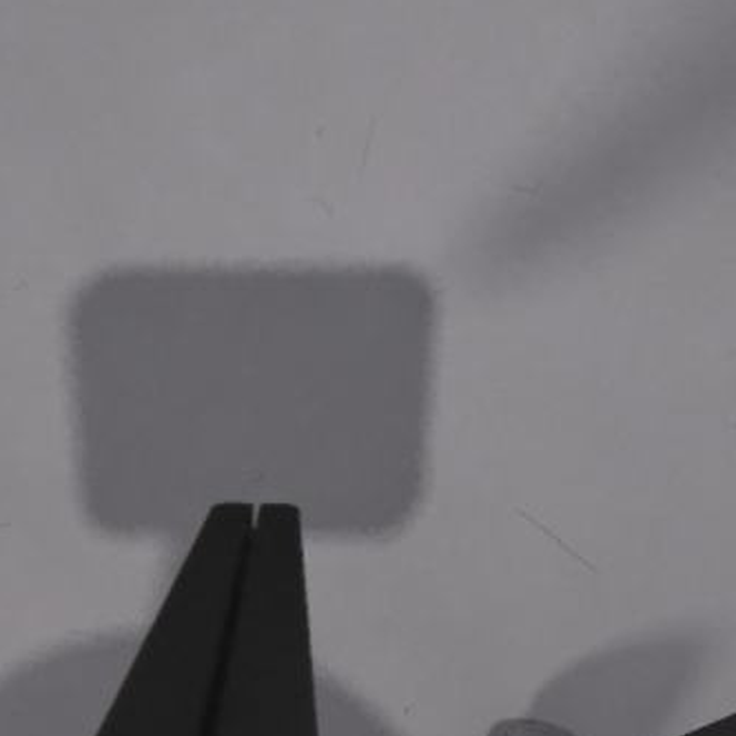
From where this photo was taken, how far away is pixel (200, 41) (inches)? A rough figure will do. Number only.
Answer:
4
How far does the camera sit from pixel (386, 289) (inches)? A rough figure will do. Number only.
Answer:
4
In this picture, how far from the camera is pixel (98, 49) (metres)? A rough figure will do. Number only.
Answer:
0.10
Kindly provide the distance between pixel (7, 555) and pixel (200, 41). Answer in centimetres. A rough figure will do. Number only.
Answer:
9
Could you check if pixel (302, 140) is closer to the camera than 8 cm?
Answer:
No
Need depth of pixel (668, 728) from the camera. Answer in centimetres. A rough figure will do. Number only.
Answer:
14
